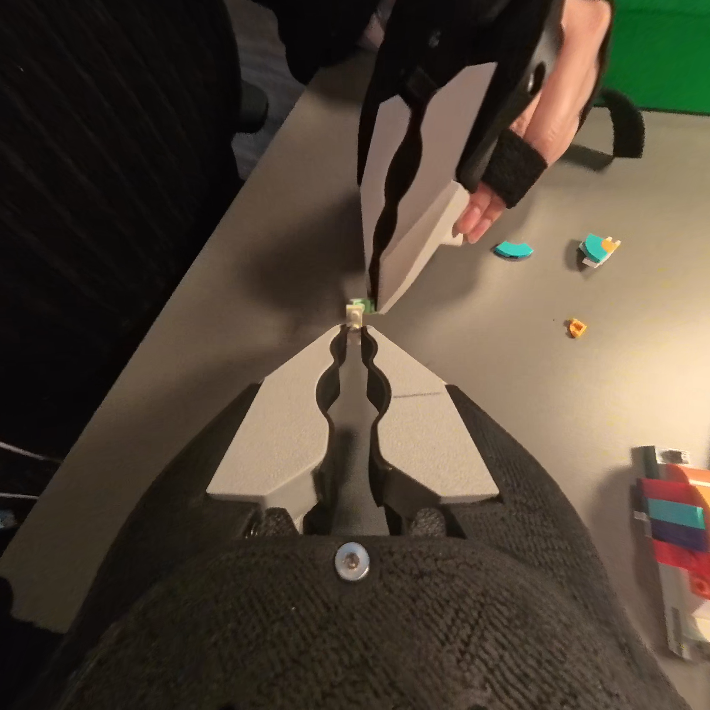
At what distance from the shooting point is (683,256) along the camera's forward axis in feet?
0.59

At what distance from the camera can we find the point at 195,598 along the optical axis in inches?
1.81

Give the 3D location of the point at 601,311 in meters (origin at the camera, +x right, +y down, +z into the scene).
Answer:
(0.141, -0.025, 0.170)

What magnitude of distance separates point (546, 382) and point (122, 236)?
0.24 m

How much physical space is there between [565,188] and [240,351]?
0.23 meters

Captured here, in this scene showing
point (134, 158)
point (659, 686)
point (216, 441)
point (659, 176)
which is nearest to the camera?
point (659, 686)

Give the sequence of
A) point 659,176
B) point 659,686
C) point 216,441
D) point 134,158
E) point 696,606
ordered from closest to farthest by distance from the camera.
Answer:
point 659,686, point 216,441, point 696,606, point 134,158, point 659,176

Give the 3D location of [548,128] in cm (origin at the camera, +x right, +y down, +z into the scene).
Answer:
(8.4, -9.9, 13.0)

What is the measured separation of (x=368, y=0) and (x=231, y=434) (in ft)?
0.96

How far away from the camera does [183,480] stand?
0.222 ft

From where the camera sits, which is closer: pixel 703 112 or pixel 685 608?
pixel 685 608

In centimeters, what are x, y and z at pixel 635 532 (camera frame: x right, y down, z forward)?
(12.7, 8.1, 13.5)

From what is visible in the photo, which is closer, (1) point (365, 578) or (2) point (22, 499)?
(1) point (365, 578)

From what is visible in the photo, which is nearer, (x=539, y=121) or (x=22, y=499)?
(x=539, y=121)

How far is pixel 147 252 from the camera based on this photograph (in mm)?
170

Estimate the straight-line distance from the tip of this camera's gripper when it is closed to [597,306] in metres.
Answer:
0.14

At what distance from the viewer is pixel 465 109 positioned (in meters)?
0.11

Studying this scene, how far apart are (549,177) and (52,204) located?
276mm

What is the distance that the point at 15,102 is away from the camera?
11.1cm

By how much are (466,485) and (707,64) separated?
32.4 cm

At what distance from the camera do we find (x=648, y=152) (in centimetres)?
20.5

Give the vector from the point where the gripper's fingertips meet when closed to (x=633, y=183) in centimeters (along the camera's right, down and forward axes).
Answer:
(18.5, -10.0, 4.4)

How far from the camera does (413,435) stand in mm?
78

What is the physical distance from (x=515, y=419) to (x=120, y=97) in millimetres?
243

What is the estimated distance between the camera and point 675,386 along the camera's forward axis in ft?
0.51

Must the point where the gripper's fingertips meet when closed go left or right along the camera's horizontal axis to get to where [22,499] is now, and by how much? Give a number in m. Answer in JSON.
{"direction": "left", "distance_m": 0.169}

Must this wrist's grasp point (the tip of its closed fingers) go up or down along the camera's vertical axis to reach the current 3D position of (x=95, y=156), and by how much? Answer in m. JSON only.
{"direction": "up", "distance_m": 0.076}
